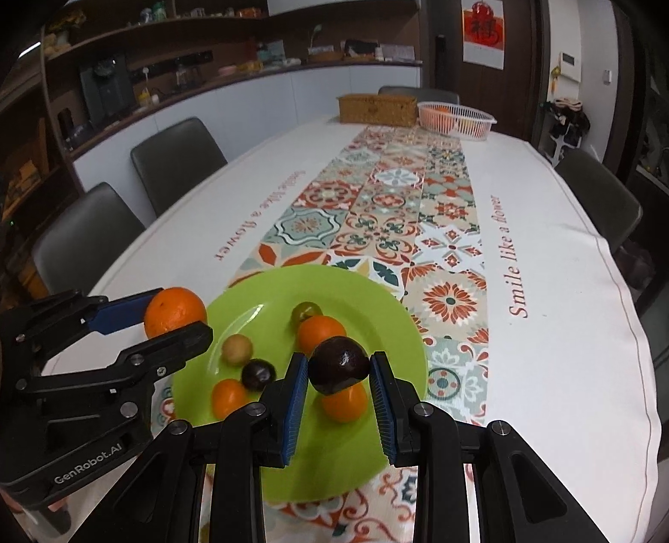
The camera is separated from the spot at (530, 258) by 28.5 centimetres.
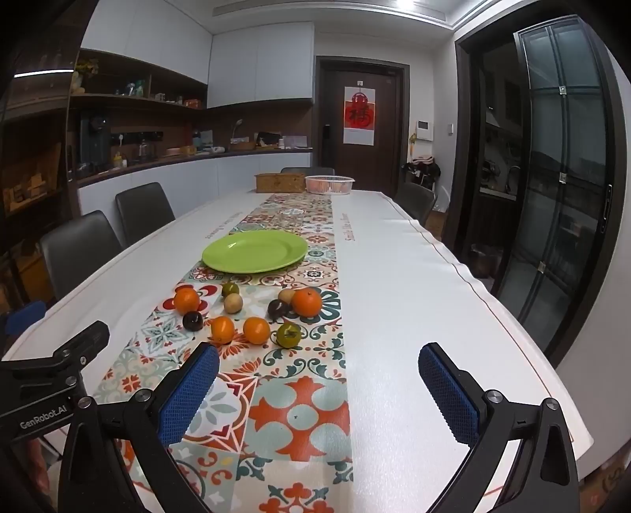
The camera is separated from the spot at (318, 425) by 18.5 centimetres.
